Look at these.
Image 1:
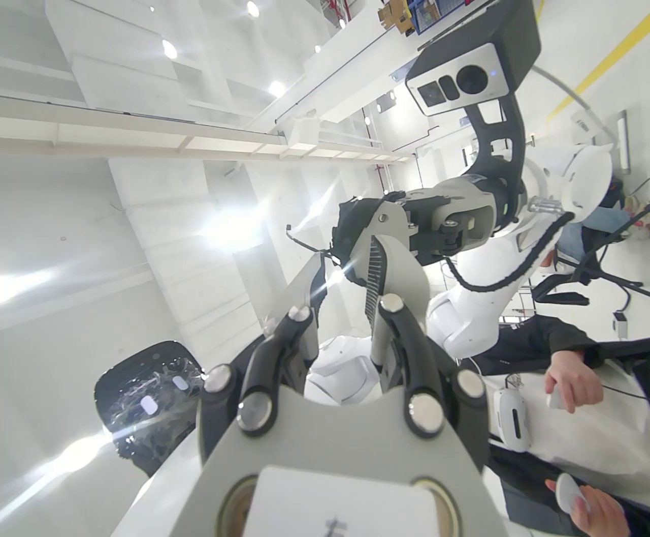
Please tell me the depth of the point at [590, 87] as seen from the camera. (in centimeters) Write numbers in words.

Two hundred thirteen centimetres

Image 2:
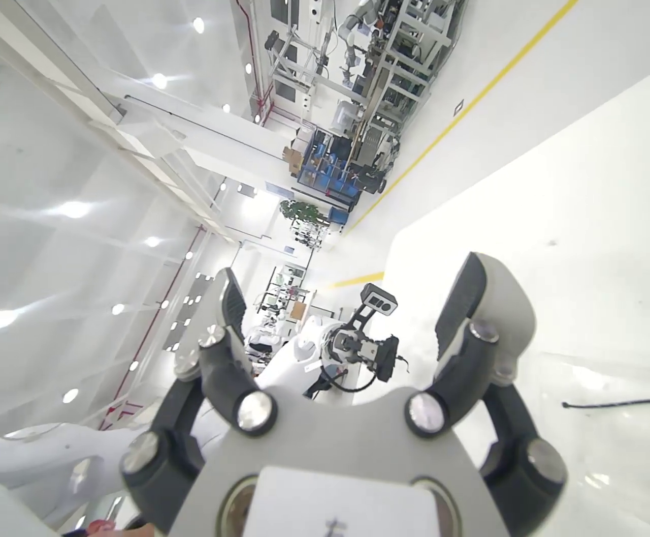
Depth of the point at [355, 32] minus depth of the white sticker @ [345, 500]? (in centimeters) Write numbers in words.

Three hundred sixteen centimetres

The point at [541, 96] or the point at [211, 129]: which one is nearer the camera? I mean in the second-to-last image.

The point at [541, 96]

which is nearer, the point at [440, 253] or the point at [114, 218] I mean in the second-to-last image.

The point at [440, 253]

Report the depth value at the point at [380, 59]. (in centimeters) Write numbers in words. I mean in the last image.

Three hundred forty-four centimetres

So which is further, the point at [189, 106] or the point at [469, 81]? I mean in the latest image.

The point at [189, 106]

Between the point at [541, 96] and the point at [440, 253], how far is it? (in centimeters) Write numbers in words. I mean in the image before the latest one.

Four hundred eighty-three centimetres

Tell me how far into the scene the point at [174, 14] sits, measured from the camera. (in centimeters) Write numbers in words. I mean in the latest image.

Four hundred sixteen centimetres

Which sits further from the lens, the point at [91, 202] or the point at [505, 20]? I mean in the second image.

The point at [91, 202]

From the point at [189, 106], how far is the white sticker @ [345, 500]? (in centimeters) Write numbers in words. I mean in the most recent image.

Six hundred seventy-seven centimetres

